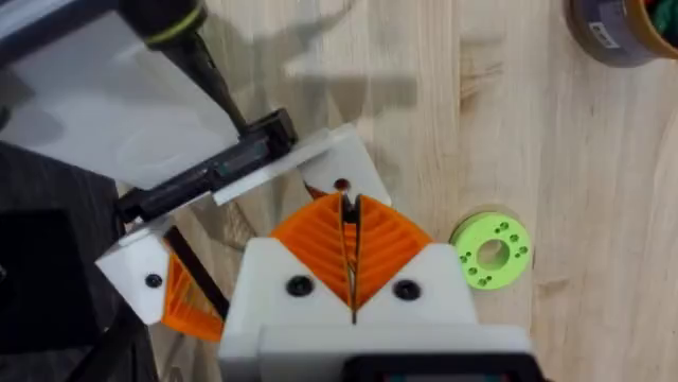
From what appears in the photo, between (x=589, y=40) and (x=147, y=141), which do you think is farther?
(x=589, y=40)

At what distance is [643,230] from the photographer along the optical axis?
1.489 feet

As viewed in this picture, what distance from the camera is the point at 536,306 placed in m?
0.468

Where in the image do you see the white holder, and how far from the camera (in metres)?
[329, 159], 0.220 metres

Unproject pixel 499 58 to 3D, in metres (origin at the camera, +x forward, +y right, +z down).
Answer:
(0.393, 0.158, -0.128)

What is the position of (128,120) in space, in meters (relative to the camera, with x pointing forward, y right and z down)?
(0.150, -0.083, -0.025)

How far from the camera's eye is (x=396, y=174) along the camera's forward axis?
0.414 meters

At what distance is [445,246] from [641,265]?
1.454 feet

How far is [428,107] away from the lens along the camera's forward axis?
0.399m

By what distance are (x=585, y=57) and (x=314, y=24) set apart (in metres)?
0.280

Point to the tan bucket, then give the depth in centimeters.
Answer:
(625,25), 32.7 centimeters

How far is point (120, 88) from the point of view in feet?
0.441

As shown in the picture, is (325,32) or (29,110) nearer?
(29,110)

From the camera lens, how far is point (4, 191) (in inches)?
48.86

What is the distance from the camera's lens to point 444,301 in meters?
0.135

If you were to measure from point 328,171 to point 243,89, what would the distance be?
7.95 inches

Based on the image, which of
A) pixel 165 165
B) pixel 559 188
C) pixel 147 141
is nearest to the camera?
pixel 147 141

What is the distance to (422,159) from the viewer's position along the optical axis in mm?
412

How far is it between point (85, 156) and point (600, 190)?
1.586ft
